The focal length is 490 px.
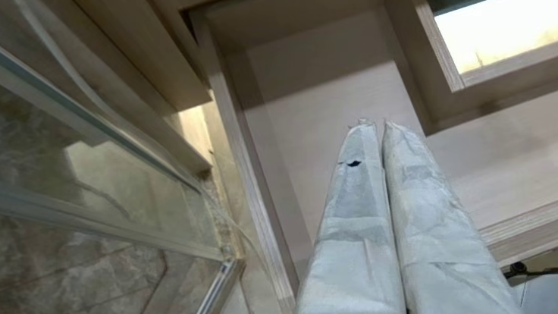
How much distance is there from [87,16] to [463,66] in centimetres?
52.2

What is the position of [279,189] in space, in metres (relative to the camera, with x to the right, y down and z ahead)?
(0.003, 0.045, 0.669)

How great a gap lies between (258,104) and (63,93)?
0.29 meters

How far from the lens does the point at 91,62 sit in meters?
0.48

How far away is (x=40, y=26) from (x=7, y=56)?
4.4 cm

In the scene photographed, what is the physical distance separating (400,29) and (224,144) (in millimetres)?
423

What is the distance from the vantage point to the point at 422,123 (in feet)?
2.19

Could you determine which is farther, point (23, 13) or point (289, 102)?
point (289, 102)

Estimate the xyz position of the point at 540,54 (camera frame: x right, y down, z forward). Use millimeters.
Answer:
(314, -123, 549)

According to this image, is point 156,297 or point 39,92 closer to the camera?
point 39,92

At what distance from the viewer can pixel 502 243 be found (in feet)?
1.56

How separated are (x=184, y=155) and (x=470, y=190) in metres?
0.44

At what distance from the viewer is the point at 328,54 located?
2.313ft

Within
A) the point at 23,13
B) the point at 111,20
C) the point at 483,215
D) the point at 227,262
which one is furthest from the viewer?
the point at 227,262

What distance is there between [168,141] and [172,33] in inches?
7.20

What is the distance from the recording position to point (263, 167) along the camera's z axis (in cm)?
67.6

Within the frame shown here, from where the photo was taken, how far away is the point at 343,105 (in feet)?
2.25

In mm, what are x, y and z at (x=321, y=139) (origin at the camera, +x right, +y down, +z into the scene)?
(61, -24, 679)

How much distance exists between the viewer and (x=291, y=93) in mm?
698

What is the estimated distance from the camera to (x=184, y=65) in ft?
2.10

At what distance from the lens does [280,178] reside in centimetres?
67.3

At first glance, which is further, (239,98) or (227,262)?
(227,262)

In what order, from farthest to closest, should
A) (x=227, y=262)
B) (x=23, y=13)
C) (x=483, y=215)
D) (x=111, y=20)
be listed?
(x=227, y=262) > (x=483, y=215) > (x=111, y=20) > (x=23, y=13)
